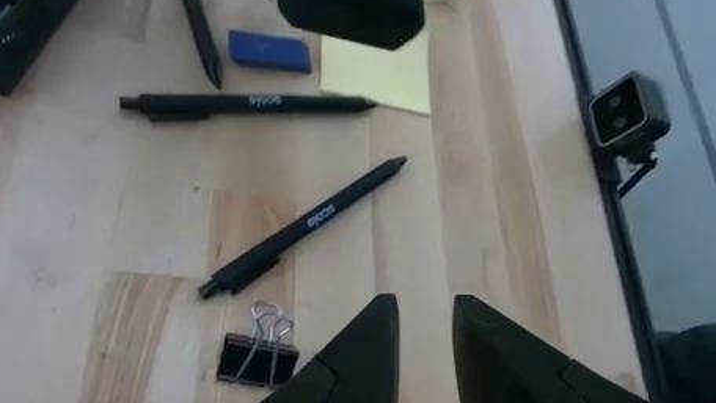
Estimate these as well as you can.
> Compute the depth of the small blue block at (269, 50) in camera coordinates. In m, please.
0.306
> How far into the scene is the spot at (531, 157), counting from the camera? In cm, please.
36.2
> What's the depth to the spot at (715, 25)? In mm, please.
2473
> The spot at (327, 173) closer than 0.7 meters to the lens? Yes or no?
Yes.
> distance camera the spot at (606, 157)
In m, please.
0.383
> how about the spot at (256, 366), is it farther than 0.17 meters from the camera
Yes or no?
Yes.
